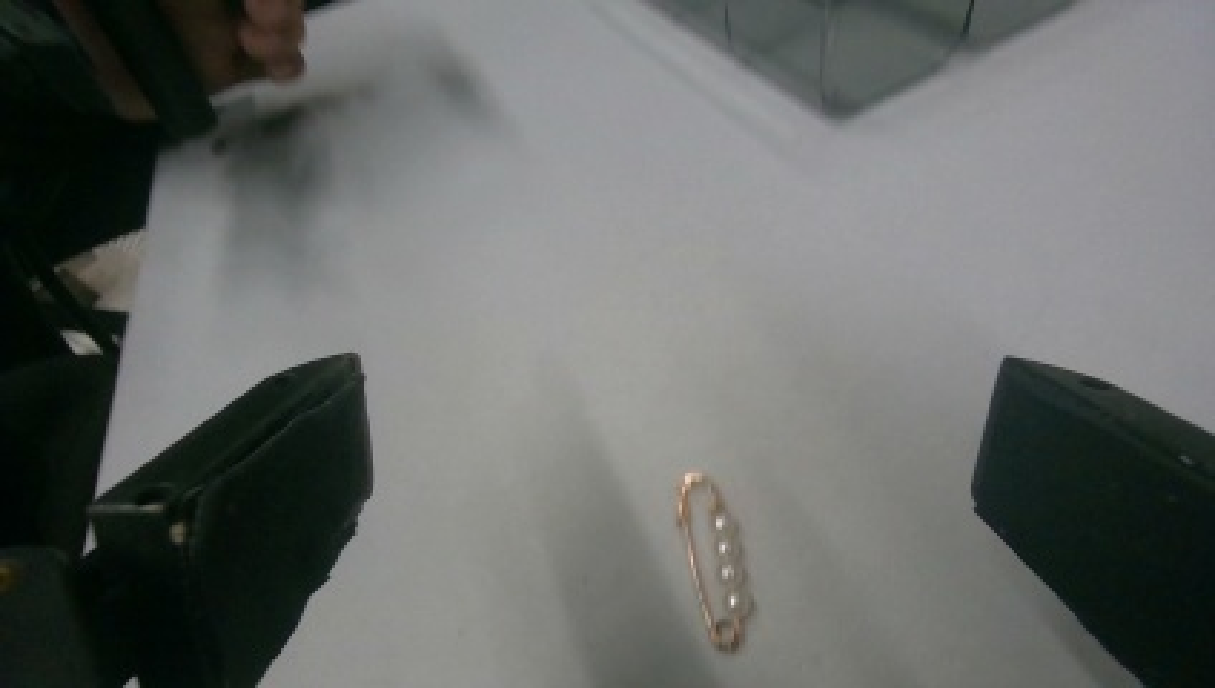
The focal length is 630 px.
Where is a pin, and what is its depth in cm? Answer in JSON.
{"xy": [723, 626], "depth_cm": 12.9}
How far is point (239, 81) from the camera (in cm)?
29.7
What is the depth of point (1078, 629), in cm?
11.5
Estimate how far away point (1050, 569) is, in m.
0.079
